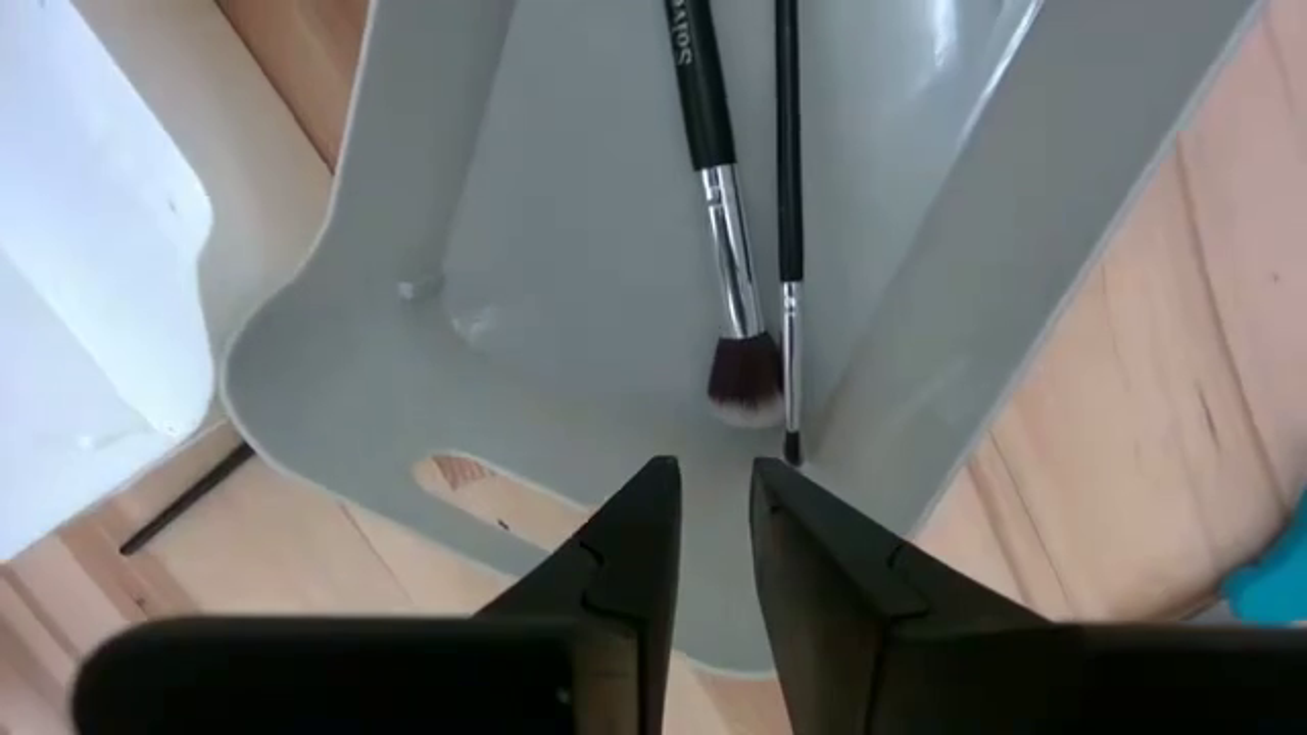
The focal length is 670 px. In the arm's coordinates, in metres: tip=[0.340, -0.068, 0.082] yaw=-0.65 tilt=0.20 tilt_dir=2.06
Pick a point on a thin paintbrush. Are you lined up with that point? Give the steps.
Thin paintbrush: at (787, 90)
Going straight down, the gripper lands at: (744, 360)
Error right in the picture ≈ 0.008 m
Error up in the picture ≈ 0.070 m
Picture right, in the arm's axes = (cos(yaw), sin(yaw)) = (cos(-0.65), sin(-0.65)) = (0.796, -0.605)
Picture up, in the arm's axes = (-sin(yaw), cos(yaw)) = (0.605, 0.796)
Move = error right · picture right + error up · picture up = 0.008 · (0.796, -0.605) + 0.070 · (0.605, 0.796) = (0.049, 0.051) m
Target = tip + move = (0.340, -0.068) + (0.049, 0.051) = (0.389, -0.017) m
Distance to move = √(0.049² + 0.051²) = 0.071 m
Lined up (within 0.02 m)? 0.071 ≥ 0.02, so no
